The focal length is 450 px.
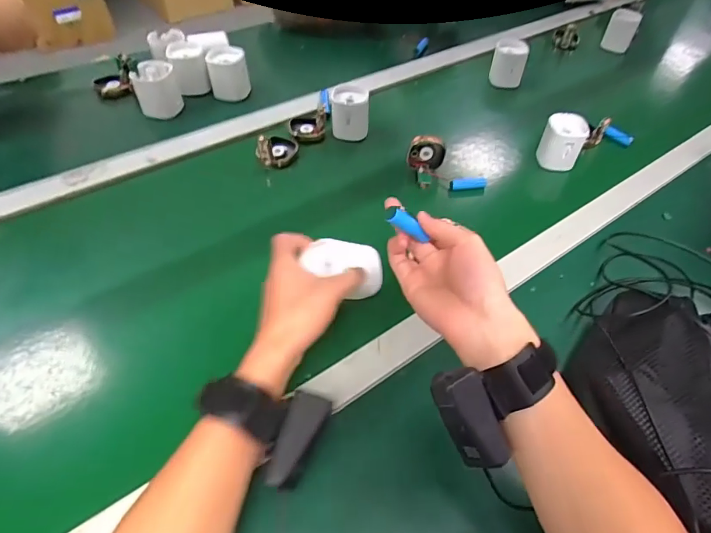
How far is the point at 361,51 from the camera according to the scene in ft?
3.234

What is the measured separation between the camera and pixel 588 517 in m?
0.290

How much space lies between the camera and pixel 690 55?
208.7 cm

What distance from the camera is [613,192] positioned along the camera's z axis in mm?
641

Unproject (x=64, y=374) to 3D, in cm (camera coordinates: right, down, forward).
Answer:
(-27.9, 10.5, 46.2)

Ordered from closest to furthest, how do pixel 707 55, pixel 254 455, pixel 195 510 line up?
pixel 195 510 < pixel 254 455 < pixel 707 55

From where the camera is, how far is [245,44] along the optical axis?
3.342ft

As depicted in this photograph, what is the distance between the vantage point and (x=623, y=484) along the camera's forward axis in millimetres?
288

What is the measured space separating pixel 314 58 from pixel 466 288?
0.840 m

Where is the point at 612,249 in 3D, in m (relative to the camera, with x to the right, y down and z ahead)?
(0.331, -0.022, 0.559)

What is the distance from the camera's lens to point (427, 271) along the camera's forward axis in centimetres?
39.3

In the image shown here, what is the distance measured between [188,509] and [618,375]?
1.172ft

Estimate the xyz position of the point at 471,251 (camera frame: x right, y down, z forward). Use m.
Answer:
(0.090, -0.012, 0.341)

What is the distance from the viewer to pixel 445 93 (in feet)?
3.048

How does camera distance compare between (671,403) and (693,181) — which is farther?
(693,181)

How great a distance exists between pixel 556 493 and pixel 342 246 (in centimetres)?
28.5

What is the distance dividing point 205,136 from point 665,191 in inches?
27.67

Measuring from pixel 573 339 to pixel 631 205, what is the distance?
0.252 m

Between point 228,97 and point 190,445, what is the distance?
0.625 m

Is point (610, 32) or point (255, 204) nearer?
point (255, 204)

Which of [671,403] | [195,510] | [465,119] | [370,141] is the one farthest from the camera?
[465,119]

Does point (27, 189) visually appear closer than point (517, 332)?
No

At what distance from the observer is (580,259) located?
0.562 meters
